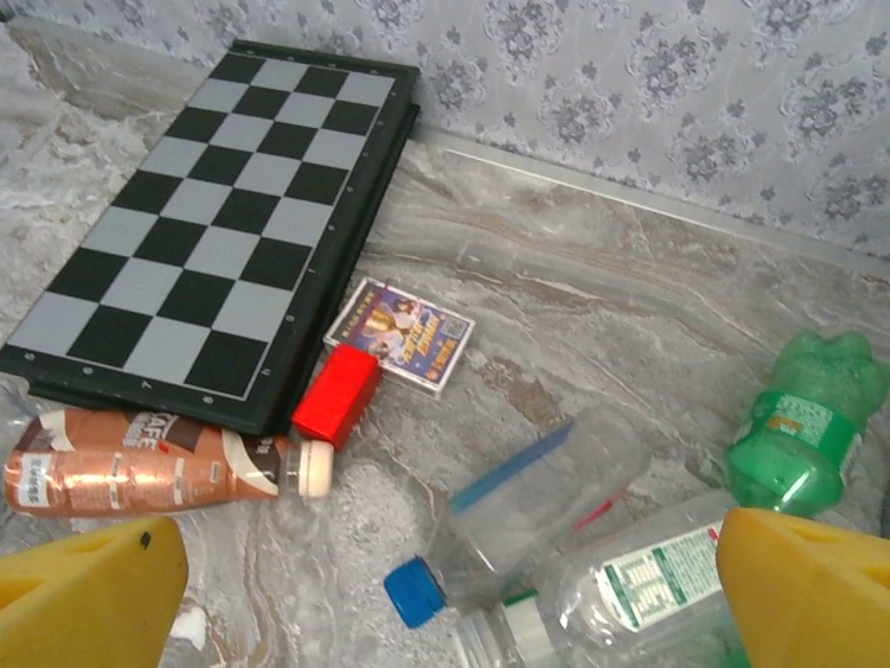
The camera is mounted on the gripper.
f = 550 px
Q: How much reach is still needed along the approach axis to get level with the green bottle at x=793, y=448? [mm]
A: 173 millimetres
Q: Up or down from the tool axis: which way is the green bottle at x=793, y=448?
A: Down
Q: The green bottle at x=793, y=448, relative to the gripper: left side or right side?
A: Right
